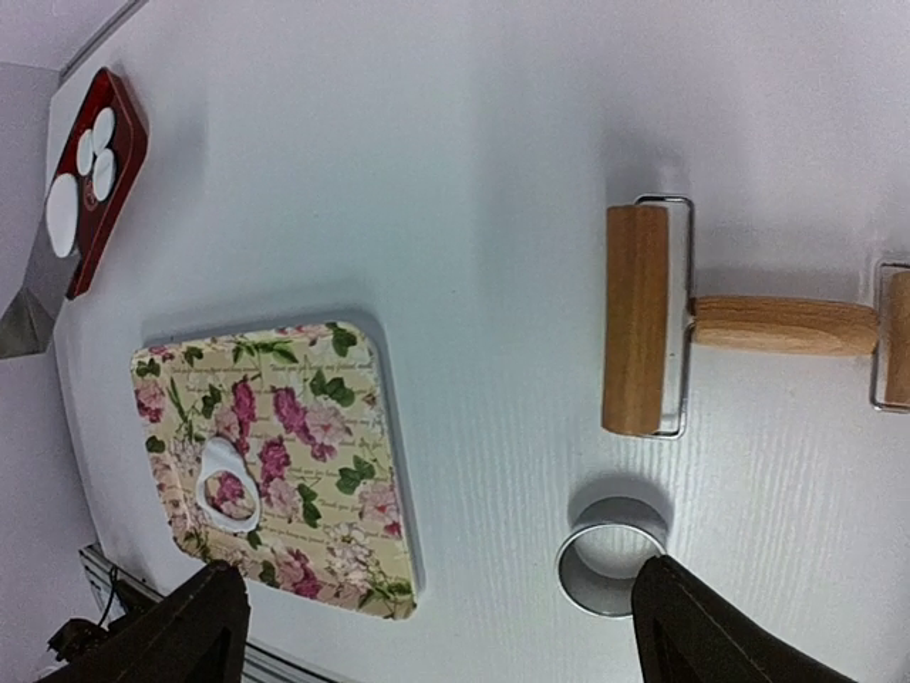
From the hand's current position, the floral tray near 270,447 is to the left.
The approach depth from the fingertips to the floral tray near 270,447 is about 215 mm.
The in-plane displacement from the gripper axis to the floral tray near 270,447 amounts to 133 mm left and 137 mm down.
